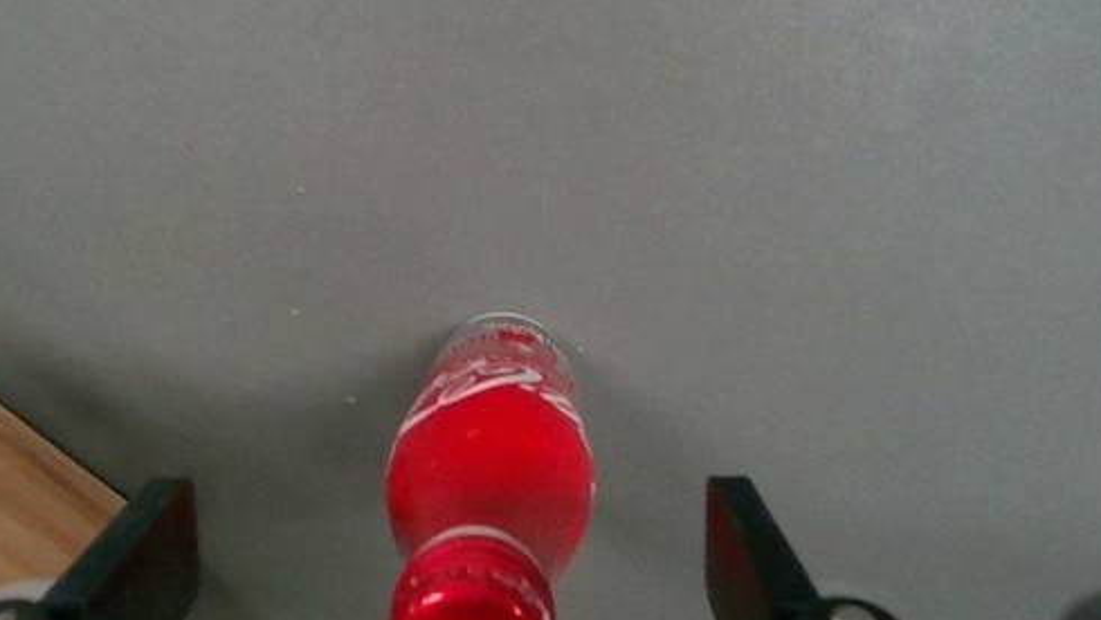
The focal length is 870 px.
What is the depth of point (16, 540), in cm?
26.8
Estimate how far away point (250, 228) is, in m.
0.323
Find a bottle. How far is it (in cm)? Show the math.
Pixel: (493, 470)
Opposite edges: (392, 524), (587, 524)
Size in pixels = 587 - 392 = 195 px
Actual size ≈ 4.4 cm
Distance = focal length · actual size / size in pixels = 870 · 4.4 / 195 = 19.6 cm
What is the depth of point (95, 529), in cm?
29.8
